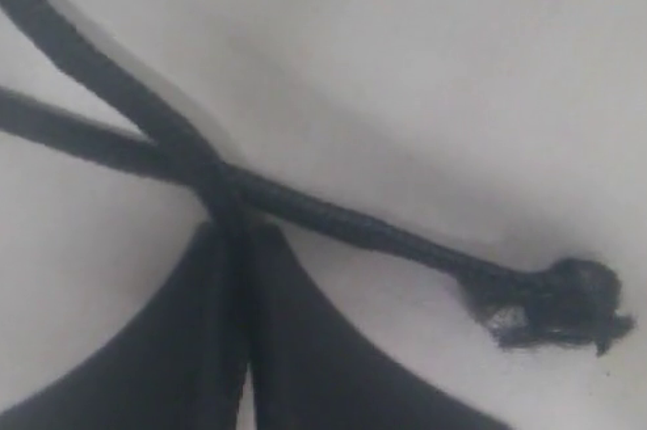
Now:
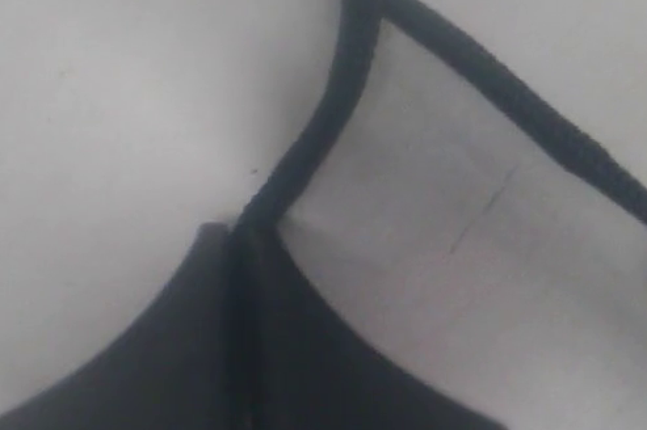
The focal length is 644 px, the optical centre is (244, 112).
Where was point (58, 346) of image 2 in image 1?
out of view
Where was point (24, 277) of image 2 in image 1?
out of view
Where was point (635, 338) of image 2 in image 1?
out of view
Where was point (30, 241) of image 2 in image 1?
out of view
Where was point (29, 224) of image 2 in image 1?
out of view
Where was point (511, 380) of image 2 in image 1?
out of view
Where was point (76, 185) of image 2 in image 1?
out of view
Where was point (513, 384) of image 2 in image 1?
out of view
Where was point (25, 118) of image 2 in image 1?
out of view
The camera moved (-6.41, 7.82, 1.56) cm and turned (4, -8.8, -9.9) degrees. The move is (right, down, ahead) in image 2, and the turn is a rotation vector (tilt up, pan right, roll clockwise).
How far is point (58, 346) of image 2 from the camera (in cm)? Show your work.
Same point in image 1: out of view, so can't triangulate
Depth ≈ 12.3 cm
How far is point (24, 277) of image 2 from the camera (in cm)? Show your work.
Same point in image 1: out of view, so can't triangulate
Depth ≈ 12.4 cm
